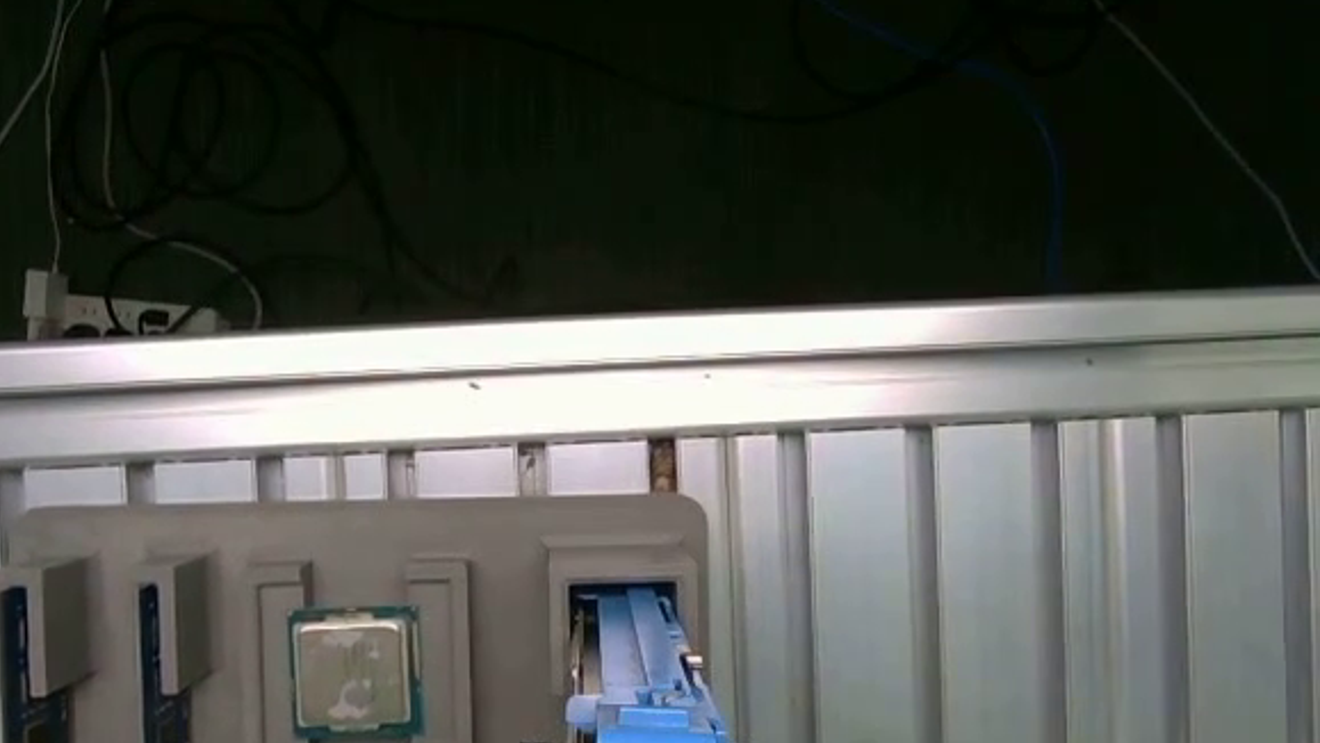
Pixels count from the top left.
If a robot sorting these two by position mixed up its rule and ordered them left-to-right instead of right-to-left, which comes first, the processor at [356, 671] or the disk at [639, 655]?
the processor

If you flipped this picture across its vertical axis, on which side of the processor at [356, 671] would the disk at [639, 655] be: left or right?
left

